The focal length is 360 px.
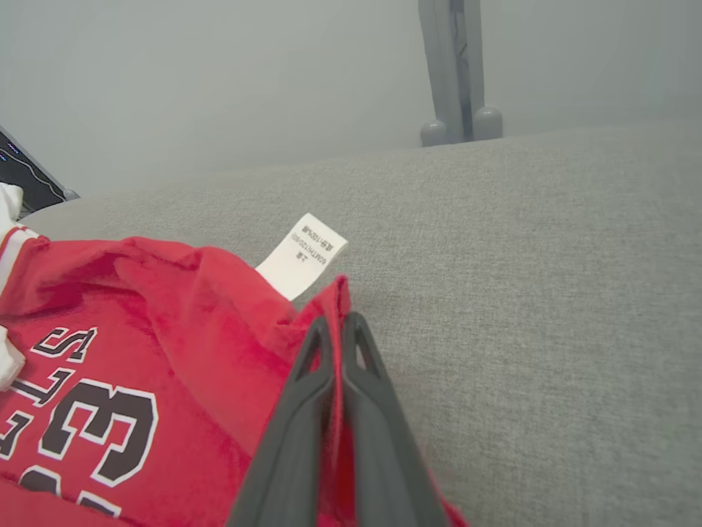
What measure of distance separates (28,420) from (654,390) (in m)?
0.289

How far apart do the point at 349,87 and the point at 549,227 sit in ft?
1.446

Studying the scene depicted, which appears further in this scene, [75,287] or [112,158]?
[112,158]

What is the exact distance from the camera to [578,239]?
170 mm

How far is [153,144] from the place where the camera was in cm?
72.7

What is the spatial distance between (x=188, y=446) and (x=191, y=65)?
0.616m

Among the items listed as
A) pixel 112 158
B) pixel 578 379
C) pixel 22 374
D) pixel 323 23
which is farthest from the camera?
pixel 112 158

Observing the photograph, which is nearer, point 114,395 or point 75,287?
point 114,395

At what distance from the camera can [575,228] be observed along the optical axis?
17.5 cm

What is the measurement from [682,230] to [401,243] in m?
0.123

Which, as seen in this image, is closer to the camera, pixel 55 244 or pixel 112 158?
pixel 55 244

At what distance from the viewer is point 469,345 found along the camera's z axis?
14.7 cm

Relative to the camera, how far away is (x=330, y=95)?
1.820 ft

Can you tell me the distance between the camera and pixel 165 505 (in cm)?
12.9

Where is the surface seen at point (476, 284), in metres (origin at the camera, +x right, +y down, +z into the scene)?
(0.057, 0.010, 0.168)

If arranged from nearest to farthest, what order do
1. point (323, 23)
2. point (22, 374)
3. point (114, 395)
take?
point (114, 395)
point (22, 374)
point (323, 23)

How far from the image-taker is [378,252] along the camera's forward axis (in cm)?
20.0

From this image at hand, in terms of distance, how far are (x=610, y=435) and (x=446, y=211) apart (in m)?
0.134

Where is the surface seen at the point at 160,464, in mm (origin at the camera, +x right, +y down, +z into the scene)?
(-81, 85, 142)

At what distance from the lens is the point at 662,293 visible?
14.0cm

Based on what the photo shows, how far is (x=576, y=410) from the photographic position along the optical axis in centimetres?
11.9

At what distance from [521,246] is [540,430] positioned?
8.8 centimetres

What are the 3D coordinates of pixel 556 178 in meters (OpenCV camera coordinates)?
(0.113, -0.047, 0.207)
